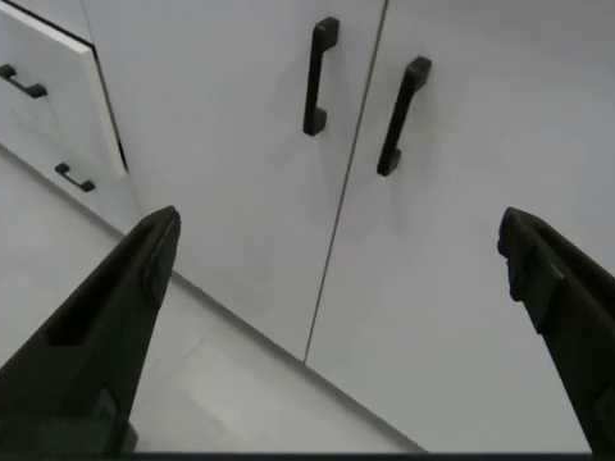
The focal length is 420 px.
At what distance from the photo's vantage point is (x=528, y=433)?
18.12 inches

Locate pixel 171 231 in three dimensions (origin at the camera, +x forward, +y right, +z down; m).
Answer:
(0.116, -0.038, 0.000)

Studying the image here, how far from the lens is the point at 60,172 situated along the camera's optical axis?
856 millimetres

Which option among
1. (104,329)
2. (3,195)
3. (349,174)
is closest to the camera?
(104,329)

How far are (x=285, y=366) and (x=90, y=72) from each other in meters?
0.60

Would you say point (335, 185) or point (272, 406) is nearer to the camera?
point (335, 185)

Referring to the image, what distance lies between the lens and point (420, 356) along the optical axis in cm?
50.3

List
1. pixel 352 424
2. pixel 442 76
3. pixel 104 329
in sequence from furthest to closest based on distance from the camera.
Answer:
pixel 352 424, pixel 442 76, pixel 104 329

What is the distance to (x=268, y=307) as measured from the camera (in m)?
0.68

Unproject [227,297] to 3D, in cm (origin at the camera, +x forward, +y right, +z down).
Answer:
(76.1, -14.6, 12.3)

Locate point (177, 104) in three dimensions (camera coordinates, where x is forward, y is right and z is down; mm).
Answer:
(511, -159, -154)

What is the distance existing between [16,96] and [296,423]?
0.78 metres

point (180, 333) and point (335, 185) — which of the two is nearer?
point (335, 185)

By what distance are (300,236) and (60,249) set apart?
73.4 centimetres

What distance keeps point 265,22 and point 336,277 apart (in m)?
0.29

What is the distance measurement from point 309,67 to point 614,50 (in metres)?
0.20

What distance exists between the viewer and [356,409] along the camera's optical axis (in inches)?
30.80

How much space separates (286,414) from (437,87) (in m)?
0.66

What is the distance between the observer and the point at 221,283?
742 millimetres

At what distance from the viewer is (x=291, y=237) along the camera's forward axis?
0.53 meters

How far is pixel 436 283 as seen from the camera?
0.42 m

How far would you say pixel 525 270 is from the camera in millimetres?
108
